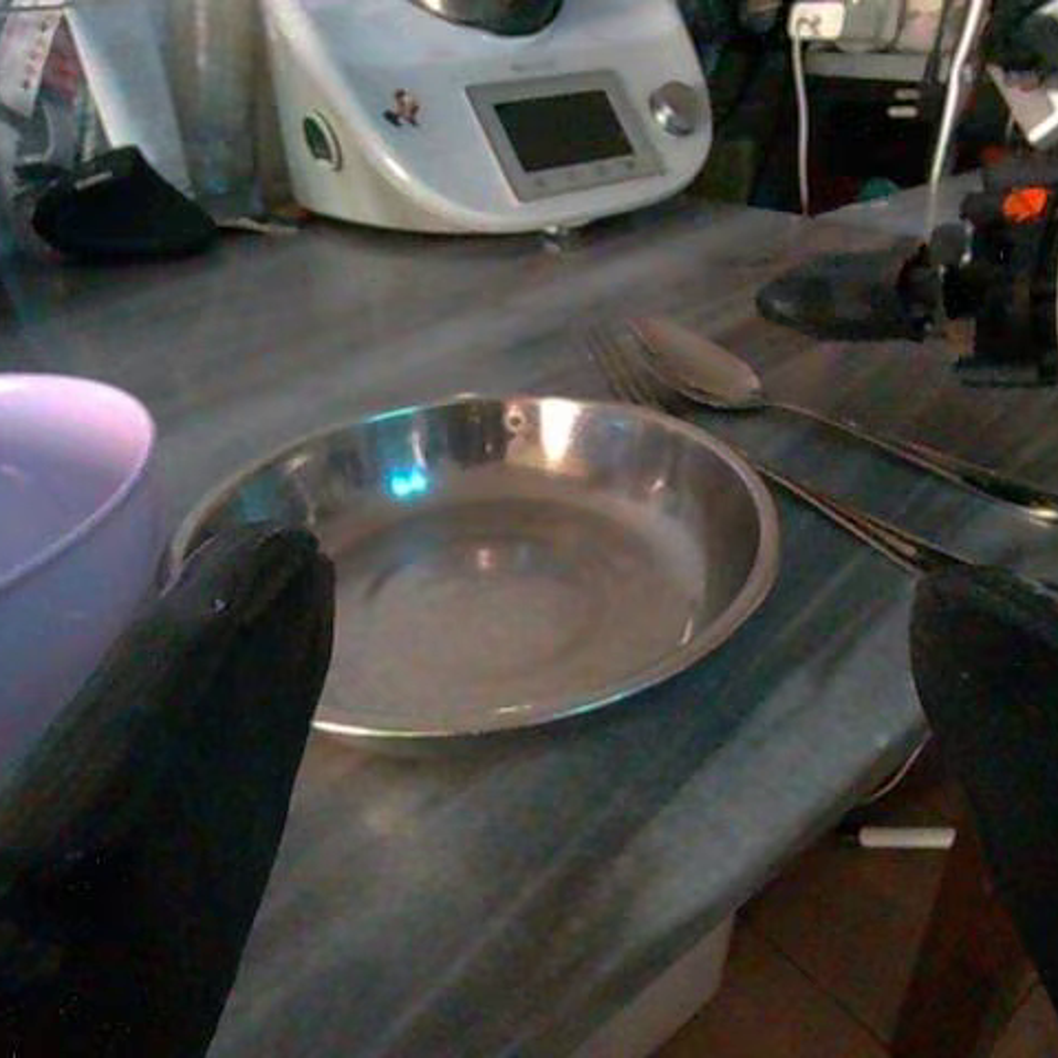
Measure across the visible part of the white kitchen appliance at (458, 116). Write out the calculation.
True size: about 29.1 cm
Edge pixels: (281, 116), (708, 116)
Size in pixels = 708 - 281 = 427 px
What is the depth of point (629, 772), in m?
0.198
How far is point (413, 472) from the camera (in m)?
0.284
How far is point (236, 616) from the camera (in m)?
0.076
